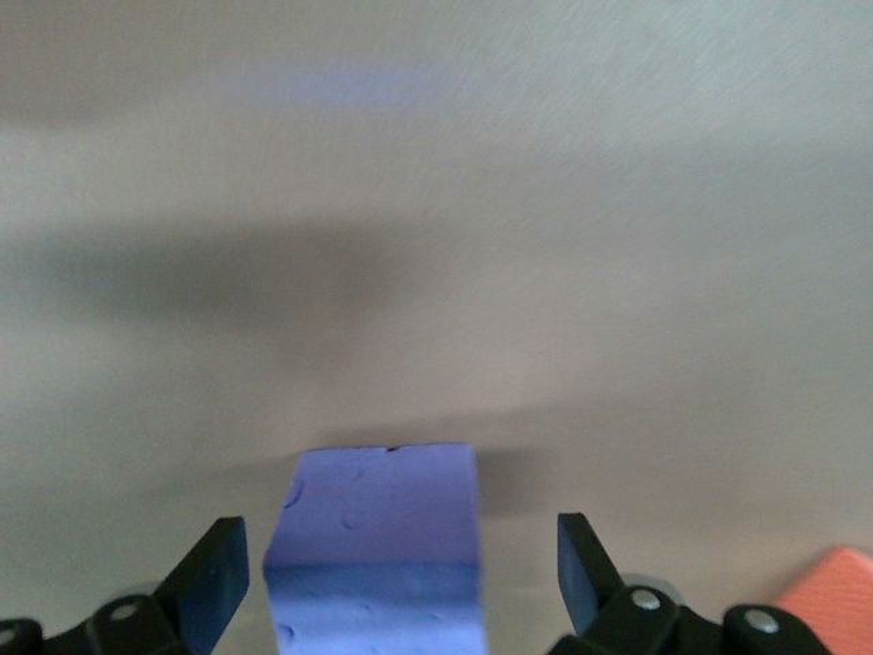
The arm's lateral step to align the jaws with the light blue block located at 371,562 is 0.7 cm left.
The distance from the fingertips to the orange block located at 832,599 is 17.6 cm.
